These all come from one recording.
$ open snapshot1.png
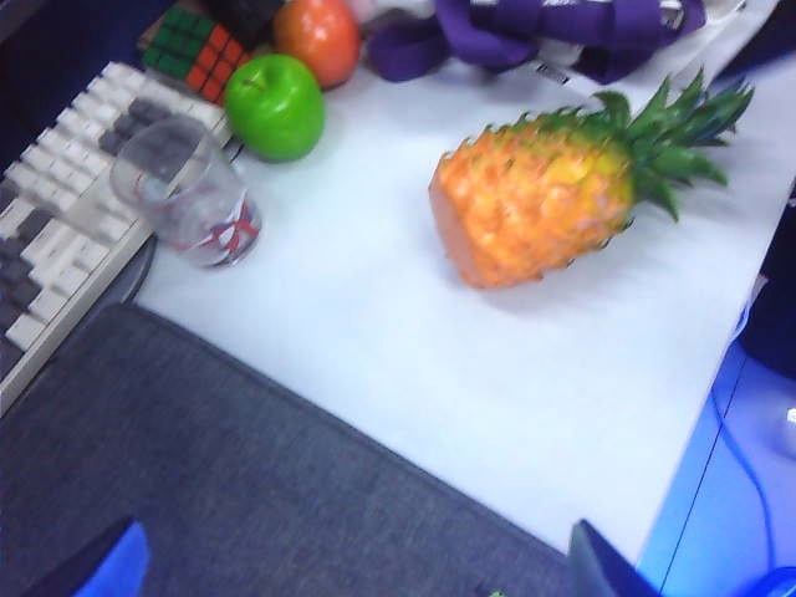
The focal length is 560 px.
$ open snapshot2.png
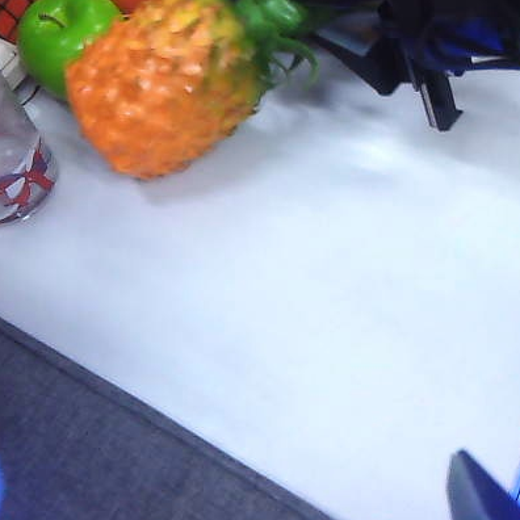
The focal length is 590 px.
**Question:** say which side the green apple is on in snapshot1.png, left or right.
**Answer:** Left

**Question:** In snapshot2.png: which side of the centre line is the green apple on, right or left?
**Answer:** Left

